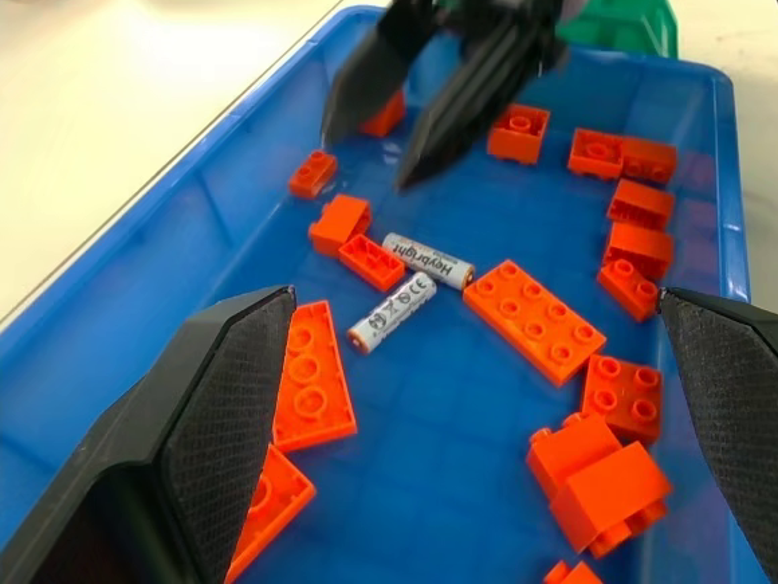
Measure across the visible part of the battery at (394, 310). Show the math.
Physical size ≈ 4.5 cm
Edge pixels: (355, 344), (431, 280)
Size in the image = √((431 − 355)² + (344 − 280)²) = 99 px
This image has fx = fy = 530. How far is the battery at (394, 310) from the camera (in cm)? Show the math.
Distance from the camera = focal length × physical size / size in the image = 530 × 4.5 / 99 = 24.1 cm
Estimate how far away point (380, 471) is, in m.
0.20
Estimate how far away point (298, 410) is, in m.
0.20
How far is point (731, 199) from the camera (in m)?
0.22
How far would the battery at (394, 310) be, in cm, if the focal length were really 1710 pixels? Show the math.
Distance from the camera = focal length × physical size / size in the image = 1710 × 4.5 / 99 = 77.7 cm
